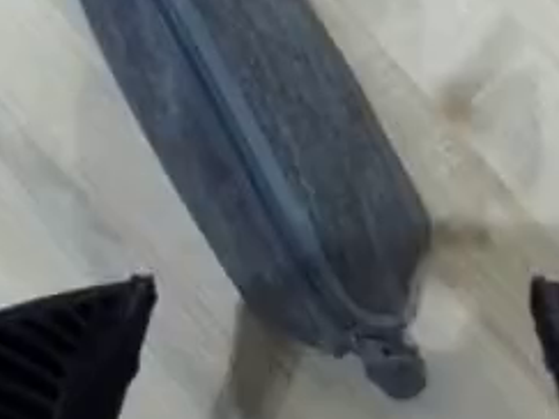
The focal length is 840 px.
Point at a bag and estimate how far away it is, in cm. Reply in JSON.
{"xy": [235, 77], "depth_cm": 25.5}
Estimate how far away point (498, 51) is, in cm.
34.1
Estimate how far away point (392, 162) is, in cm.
31.0
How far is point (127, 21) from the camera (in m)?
0.27
